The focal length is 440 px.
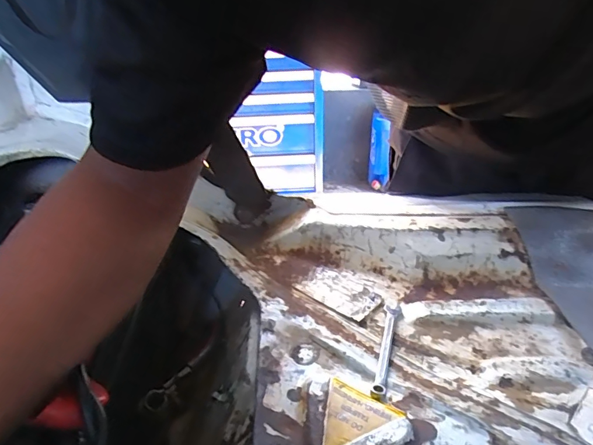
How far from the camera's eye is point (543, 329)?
1.424 feet

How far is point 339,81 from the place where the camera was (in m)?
2.258

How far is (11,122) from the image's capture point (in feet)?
1.619

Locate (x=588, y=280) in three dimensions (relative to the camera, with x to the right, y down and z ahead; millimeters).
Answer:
(326, 65, 493)

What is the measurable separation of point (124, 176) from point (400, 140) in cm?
40.5

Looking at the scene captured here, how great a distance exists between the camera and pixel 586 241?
525mm

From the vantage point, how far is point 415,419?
0.337 metres

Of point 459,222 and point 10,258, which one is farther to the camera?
point 459,222

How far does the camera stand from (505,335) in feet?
1.406

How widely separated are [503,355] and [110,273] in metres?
0.347

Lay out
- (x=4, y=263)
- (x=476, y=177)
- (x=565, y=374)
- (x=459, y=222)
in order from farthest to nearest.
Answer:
(x=476, y=177) > (x=459, y=222) > (x=565, y=374) > (x=4, y=263)

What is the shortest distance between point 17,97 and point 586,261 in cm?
68.0

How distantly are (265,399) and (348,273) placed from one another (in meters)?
0.192

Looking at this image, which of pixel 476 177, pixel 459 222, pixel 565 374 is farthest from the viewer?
pixel 476 177

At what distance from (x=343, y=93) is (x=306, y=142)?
69.9 cm

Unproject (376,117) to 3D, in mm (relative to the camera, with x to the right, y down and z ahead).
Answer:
(384, -502, 2111)

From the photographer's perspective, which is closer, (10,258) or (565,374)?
(10,258)

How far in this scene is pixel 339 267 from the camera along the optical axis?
20.55 inches

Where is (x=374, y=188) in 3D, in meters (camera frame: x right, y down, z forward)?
(0.411, -0.177, 2.323)

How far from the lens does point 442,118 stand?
1.749ft

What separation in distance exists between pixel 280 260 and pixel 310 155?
1.256m

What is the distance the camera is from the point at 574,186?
62.9cm

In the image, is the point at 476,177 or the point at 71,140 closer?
the point at 71,140
